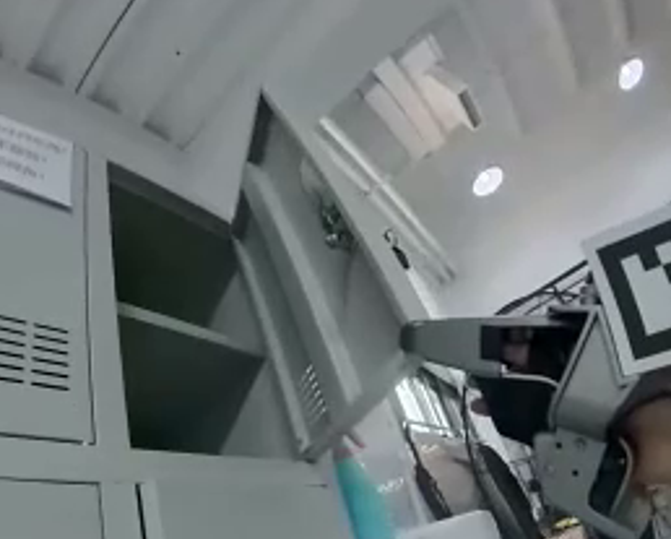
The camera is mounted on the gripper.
The real-world distance between the point at x=472, y=462 and the point at x=386, y=89 is approximately 3.919 metres.
In camera coordinates, the point at x=149, y=488 has a depth of 0.232 metres.
Looking at the point at x=123, y=537 and the point at x=87, y=277, what sits nearer the lens is the point at x=123, y=537.
